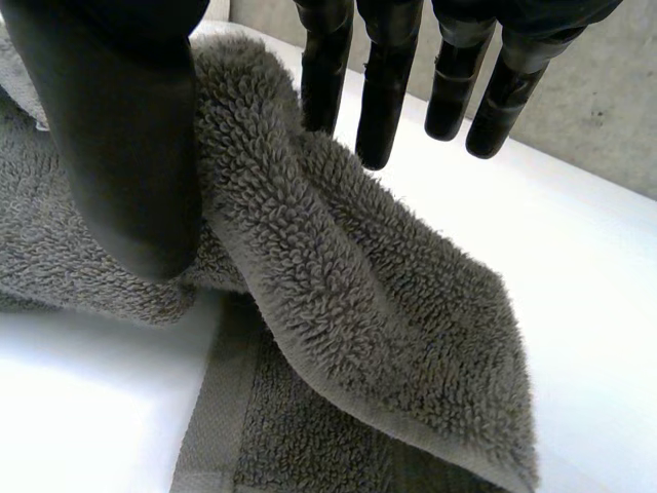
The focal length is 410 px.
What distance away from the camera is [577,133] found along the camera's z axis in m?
0.593

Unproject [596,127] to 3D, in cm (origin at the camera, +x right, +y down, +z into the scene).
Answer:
(39.1, -16.6, 57.6)

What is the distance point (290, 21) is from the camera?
84.2 centimetres

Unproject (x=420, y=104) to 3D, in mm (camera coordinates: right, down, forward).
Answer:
(162, -236, 686)

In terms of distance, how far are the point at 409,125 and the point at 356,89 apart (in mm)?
149

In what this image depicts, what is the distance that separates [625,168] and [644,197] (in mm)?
48

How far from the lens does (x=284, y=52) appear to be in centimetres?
78.3

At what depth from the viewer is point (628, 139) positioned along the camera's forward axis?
21.95 inches

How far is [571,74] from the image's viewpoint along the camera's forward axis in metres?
0.574

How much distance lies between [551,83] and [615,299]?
38.4cm

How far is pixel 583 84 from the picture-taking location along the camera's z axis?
569mm

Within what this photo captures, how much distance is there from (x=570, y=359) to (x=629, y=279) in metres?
0.145

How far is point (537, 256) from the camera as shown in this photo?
374mm

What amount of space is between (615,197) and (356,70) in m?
0.490

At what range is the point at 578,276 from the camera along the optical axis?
14.27 inches

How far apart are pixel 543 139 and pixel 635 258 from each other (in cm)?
27.7

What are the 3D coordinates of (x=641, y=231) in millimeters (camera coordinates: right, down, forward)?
(365, -13, 462)

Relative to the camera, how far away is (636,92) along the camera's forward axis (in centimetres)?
53.6
